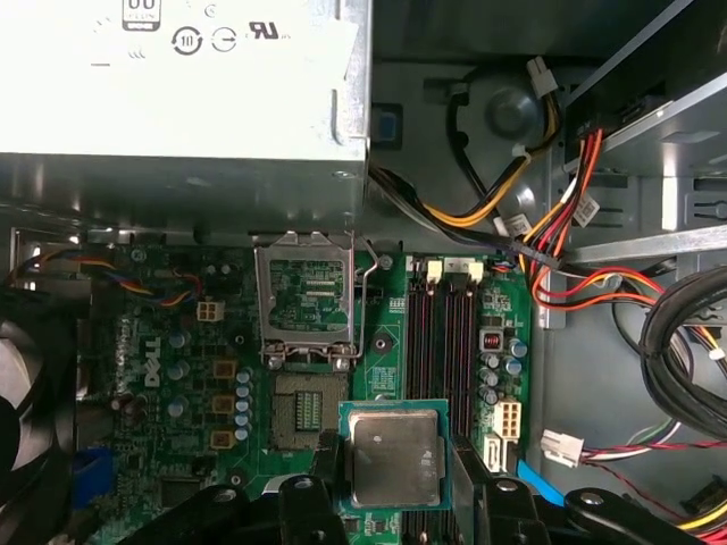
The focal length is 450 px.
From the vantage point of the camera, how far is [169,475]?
0.235 m

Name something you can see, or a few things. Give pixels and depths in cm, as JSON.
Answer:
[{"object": "empty socket", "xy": [307, 410], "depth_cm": 23.6}]

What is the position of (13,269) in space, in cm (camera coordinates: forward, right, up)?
(19.4, -15.3, 0.4)

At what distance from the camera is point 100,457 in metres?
0.226

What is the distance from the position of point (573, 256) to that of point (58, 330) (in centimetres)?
22.9

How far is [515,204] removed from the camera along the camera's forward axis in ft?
0.826

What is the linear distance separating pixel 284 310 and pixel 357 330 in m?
0.040

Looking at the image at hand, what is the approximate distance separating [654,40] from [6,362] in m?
0.273

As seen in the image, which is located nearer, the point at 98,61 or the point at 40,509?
the point at 98,61

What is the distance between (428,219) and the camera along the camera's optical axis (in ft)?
0.739

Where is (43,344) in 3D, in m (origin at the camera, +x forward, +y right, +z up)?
(0.174, -0.126, -0.026)

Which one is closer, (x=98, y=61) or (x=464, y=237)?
(x=98, y=61)

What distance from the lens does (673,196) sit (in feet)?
0.812

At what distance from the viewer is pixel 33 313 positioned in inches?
6.72

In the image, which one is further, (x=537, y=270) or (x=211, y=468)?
(x=211, y=468)

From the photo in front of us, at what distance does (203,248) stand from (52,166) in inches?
4.98

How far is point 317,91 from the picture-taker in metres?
0.099

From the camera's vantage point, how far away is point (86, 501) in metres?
0.216
